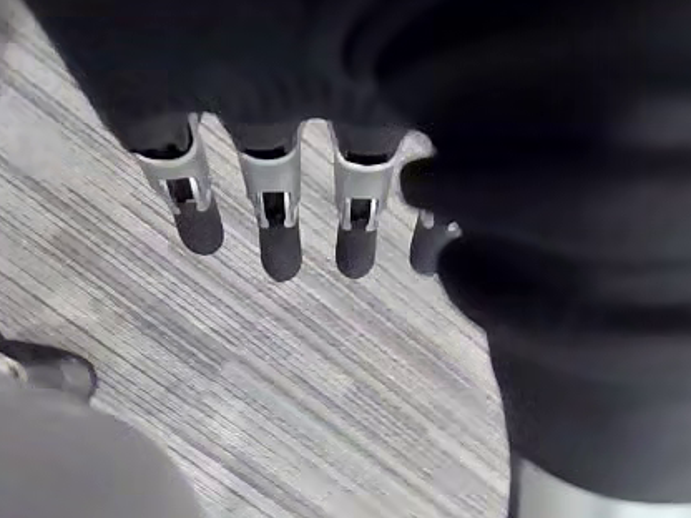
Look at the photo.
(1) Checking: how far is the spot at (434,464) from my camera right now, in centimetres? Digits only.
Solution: 58.8
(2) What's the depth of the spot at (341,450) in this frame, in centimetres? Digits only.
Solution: 56.5
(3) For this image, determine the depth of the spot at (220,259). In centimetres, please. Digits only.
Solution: 56.2
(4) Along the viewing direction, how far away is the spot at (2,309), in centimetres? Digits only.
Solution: 50.2
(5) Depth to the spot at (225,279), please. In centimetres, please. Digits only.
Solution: 55.9
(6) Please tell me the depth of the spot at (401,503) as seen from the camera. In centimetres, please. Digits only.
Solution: 57.2
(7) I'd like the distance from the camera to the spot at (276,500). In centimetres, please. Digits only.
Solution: 54.1
